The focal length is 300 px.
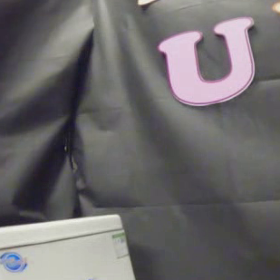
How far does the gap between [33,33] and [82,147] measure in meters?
0.56

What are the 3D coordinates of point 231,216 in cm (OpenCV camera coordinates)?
(23.9, 22.9, 73.2)

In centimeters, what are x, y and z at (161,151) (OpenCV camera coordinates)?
(6.4, 3.7, 88.6)

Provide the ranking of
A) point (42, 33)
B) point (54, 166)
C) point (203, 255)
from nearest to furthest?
point (203, 255) → point (54, 166) → point (42, 33)

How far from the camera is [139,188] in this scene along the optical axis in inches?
35.48

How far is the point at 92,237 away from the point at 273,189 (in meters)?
0.47

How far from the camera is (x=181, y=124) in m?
0.87

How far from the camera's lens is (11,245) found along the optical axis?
0.50m

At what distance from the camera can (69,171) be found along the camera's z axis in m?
0.97

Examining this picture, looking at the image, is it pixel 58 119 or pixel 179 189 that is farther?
pixel 58 119

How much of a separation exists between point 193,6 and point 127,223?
0.85 m

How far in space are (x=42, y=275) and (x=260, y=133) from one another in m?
0.65

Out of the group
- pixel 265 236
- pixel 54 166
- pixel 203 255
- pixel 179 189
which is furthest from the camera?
pixel 54 166

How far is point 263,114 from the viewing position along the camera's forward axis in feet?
2.43

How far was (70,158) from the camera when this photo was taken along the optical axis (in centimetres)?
100.8

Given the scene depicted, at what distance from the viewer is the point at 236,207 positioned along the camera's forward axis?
73.0cm

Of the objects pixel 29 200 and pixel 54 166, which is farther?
pixel 54 166

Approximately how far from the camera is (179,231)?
80.6cm

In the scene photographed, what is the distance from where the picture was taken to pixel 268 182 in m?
0.70

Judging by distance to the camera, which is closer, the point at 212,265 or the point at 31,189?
the point at 212,265

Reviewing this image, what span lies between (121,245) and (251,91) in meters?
0.57

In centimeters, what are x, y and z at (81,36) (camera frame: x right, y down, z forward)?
(-25.9, -47.6, 111.4)

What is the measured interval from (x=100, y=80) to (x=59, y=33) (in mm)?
308
